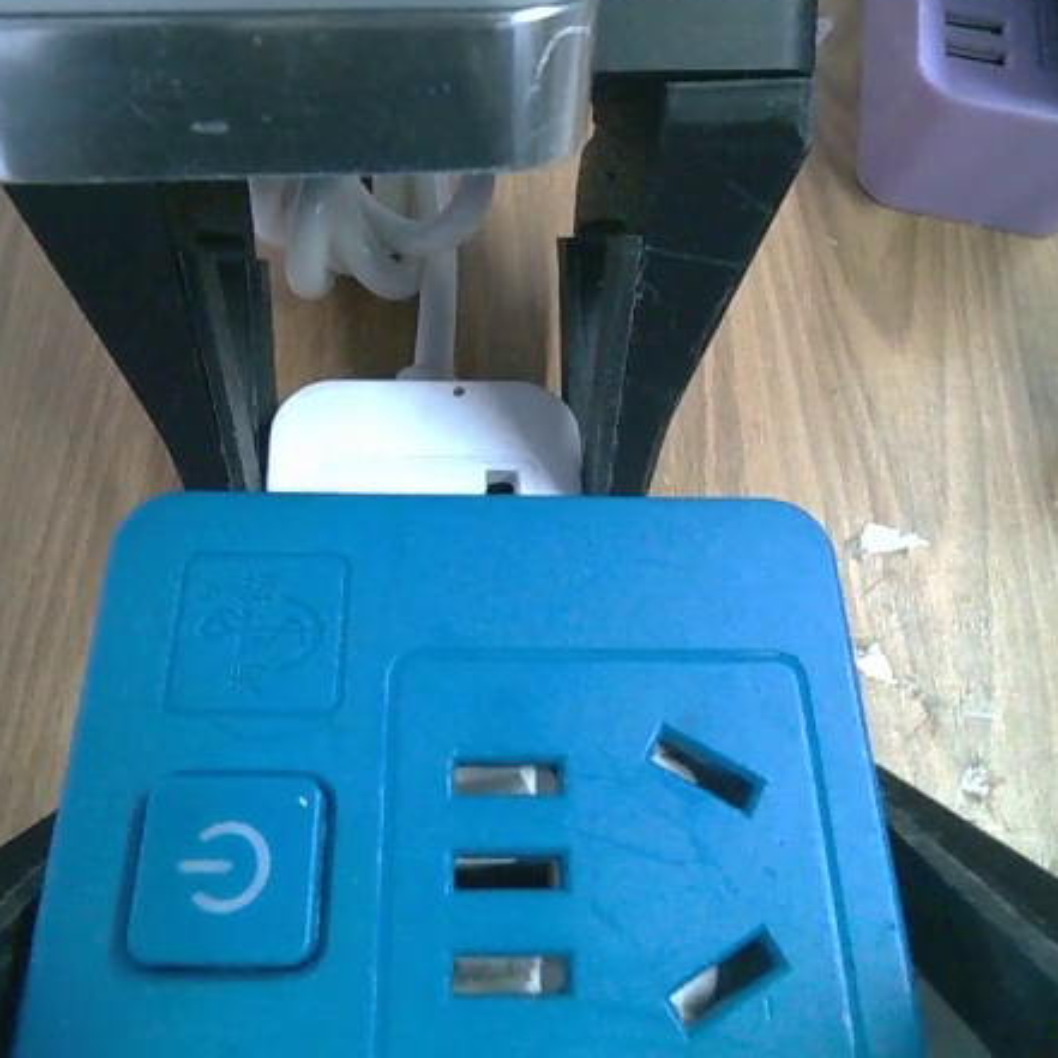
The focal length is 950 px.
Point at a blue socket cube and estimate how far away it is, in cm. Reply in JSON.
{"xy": [471, 747], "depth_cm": 7.0}
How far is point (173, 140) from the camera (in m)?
0.064
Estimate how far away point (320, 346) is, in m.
0.190
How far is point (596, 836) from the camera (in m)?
0.068
